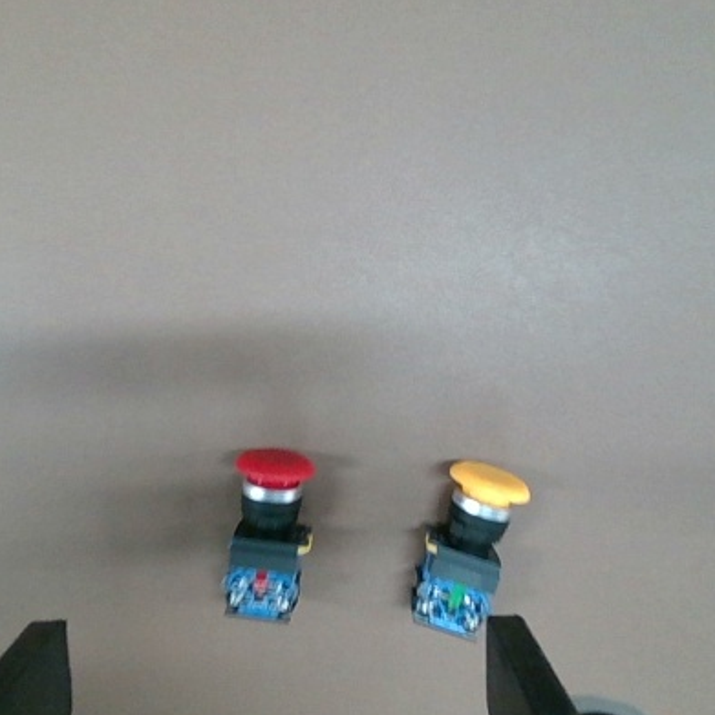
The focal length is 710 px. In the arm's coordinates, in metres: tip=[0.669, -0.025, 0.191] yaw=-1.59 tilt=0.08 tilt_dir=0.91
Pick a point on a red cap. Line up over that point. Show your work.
Red cap: pixel (269, 469)
Where the gripper would land: (323, 464)
Offset right in the picture ≈ -0.024 m
Offset up in the picture ≈ 0.004 m
Picture right, in the arm's axes = (cos(yaw), sin(yaw)) = (cos(-1.59), sin(-1.59)) = (-0.019, -1.000)
Picture up, in the arm's axes = (-sin(yaw), cos(yaw)) = (1.000, -0.019)
Move = offset right × picture right + offset up × picture up = -0.024 × (-0.019, -1.000) + 0.004 × (1.000, -0.019) = (0.004, 0.024) m
New position = tip + move = (0.669, -0.025) + (0.004, 0.024) = (0.673, -0.001) m
Distance to move = √(0.004² + 0.024²) = 0.024 m
Already lined up (within 0.02 m)? 0.024 ≥ 0.02, so no
